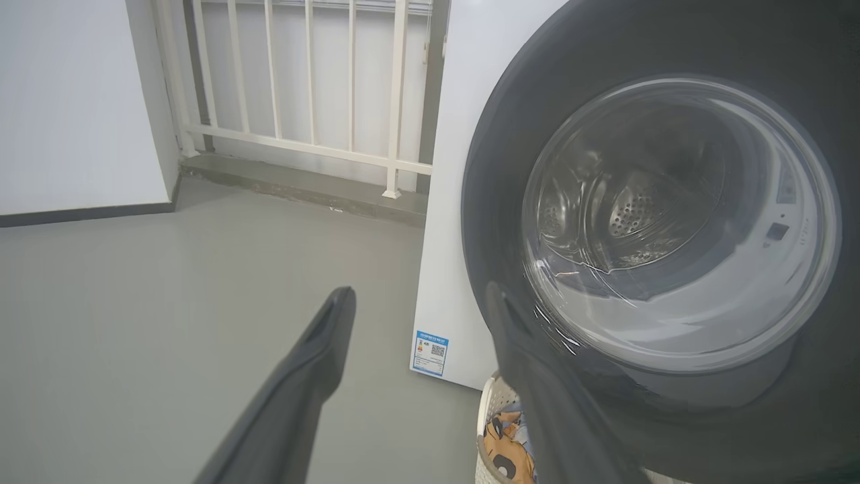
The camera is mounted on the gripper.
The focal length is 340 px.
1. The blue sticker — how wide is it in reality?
The blue sticker: about 6.5cm.
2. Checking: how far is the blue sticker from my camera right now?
About 65.7cm from the camera.
